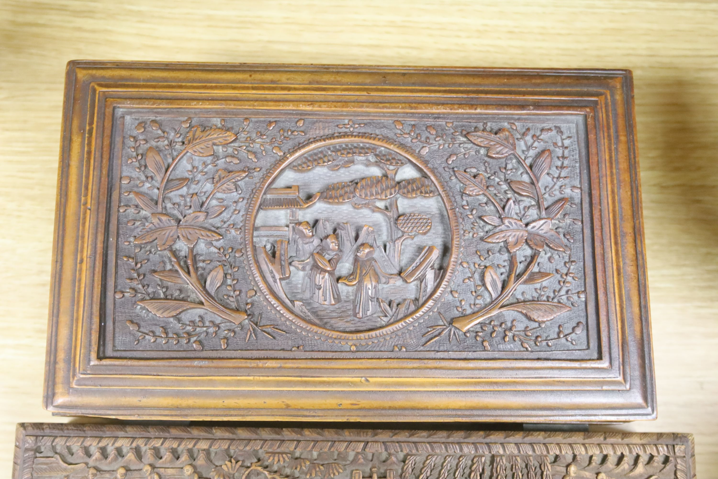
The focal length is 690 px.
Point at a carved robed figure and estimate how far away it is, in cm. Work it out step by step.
Location: (367, 281)
Endpoints: (364, 316), (368, 244)
Span in pixels = sqrt((368 - 364)^2 + (316 - 244)^2) = 72 px
Actual span ≈ 2.9 cm
Distance = focal length * actual span / span in pixels = 690 * 2.9 / 72 = 27.8 cm
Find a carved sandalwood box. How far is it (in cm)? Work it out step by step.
Location: (351, 242)
Endpoints: (58, 238), (640, 251)
Span in pixels = sqrt((640 - 58)^2 + (251 - 238)^2) = 582 px
Actual span ≈ 23.4 cm
Distance = focal length * actual span / span in pixels = 690 * 23.4 / 582 = 27.7 cm
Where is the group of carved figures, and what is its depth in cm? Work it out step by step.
Location: (325, 270)
Endpoints: (289, 242), (378, 296)
Span in pixels = sqrt((378 - 289)^2 + (296 - 242)^2) = 104 px
Actual span ≈ 4.2 cm
Distance = focal length * actual span / span in pixels = 690 * 4.2 / 104 = 27.9 cm
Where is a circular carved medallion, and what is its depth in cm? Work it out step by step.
Location: (351, 238)
Endpoints: (246, 225), (457, 250)
Span in pixels = sqrt((457 - 246)^2 + (250 - 225)^2) = 212 px
Actual span ≈ 8.6 cm
Distance = focal length * actual span / span in pixels = 690 * 8.6 / 212 = 28.0 cm
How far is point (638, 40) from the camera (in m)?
0.323
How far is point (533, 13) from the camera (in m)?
0.325
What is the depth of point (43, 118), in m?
0.311
